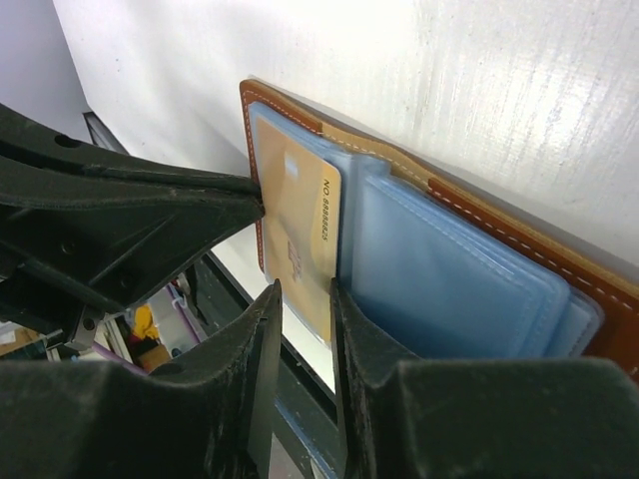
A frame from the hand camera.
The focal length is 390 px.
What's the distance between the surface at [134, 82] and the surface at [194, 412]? The distance of the surface at [134, 82] from the surface at [194, 412] is about 324 millimeters.
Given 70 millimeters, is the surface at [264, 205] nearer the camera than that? no
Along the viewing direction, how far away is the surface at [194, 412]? The distance from the camera to the surface at [194, 412] is 51 millimeters.
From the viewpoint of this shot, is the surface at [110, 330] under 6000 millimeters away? yes
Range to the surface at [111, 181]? Along the camera's viewing axis, the surface at [111, 181] is 154 millimeters out.
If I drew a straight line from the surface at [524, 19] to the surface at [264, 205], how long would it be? distance from the surface at [524, 19] to the surface at [264, 205] is roughly 124 millimeters
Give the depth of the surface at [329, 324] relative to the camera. The photo places the surface at [329, 324] at a depth of 160 millimeters.
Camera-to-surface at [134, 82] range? The range from the camera to the surface at [134, 82] is 307 millimeters.
